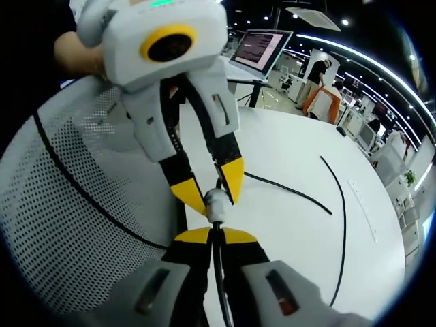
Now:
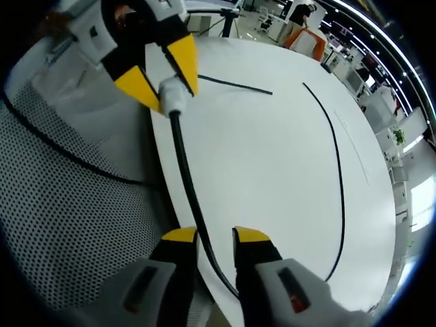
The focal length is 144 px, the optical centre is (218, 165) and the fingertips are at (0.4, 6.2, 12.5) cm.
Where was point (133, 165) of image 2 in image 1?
[161, 231]
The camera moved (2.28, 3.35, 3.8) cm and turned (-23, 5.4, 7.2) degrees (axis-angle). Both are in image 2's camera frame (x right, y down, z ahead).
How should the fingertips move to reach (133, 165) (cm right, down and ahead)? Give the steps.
Same point in image 1: (161, 231)
Lens distortion: too large to triangulate
Depth by eye ~ 19.1 cm
Right of the camera ~ -12.9 cm
Down from the camera ~ 0.1 cm
From the fingertips = (right, down, depth) - fingertips = (-12.9, 0.1, 19.1) - (0.4, 6.2, 12.5) = (-13.3, -6.1, 6.6) cm
Is that point where the fingertips would close? no
